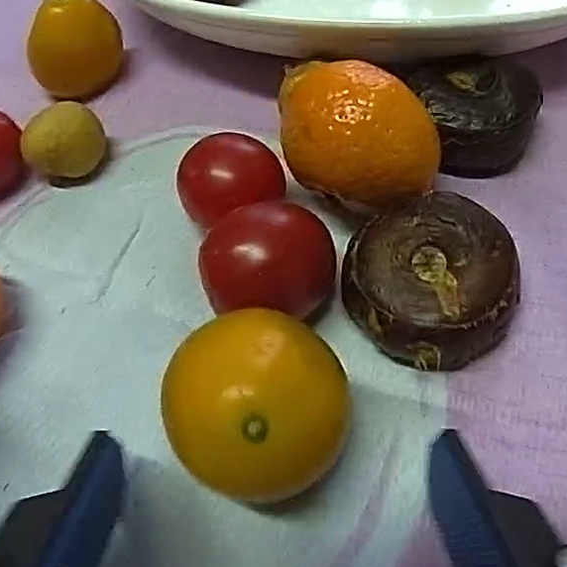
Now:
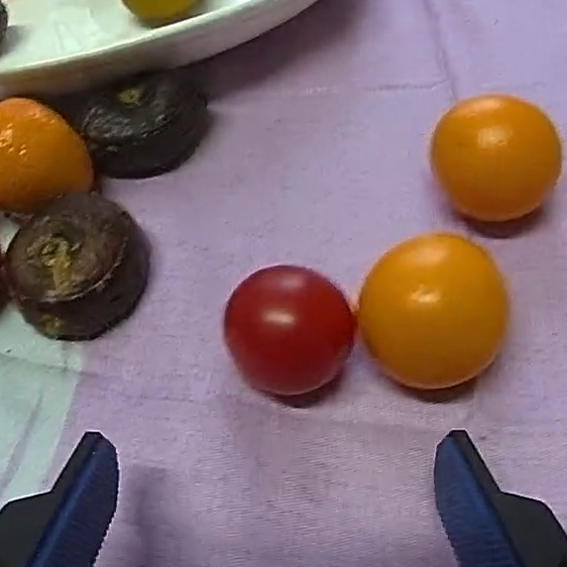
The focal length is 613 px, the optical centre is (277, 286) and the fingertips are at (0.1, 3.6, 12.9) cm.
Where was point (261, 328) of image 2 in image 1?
out of view
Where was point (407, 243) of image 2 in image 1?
out of view
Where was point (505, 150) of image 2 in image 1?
out of view
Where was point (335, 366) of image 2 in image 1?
out of view
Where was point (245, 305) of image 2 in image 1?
out of view
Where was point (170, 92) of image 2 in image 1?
[512, 86]
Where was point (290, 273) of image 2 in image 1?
out of view
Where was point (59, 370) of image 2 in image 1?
[417, 404]
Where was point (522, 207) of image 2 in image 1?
out of view
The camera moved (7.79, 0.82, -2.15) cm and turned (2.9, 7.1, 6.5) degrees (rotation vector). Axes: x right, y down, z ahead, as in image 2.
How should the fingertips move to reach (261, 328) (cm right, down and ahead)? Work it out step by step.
In image 1: out of view, so can't triangulate
Depth by eye ≈ 13.5 cm
Right of the camera = (x − centre x) × depth ÷ focal length = (261 − 277) × 13.5 ÷ 613 = -0.4 cm
Down from the camera = (y − centre y) × depth ÷ focal length = (328 − 286) × 13.5 ÷ 613 = 0.9 cm
From the fingertips = (right, down, depth) − fingertips = (-0.4, 0.9, 13.5) − (0.1, 3.6, 12.9) = (-0.5, -2.7, 0.6) cm
Would the fingertips close on that exact spot? no
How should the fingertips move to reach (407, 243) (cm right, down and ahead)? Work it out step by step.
In image 1: out of view, so can't triangulate
Depth by eye ≈ 13.8 cm
Right of the camera = (x − centre x) × depth ÷ focal length = (407 − 277) × 13.8 ÷ 613 = 2.9 cm
Down from the camera = (y − centre y) × depth ÷ focal length = (243 − 286) × 13.8 ÷ 613 = -1.0 cm
From the fingertips = (right, down, depth) − fingertips = (2.9, -1.0, 13.8) − (0.1, 3.6, 12.9) = (2.8, -4.6, 0.9) cm
Would the fingertips close on that exact spot? no
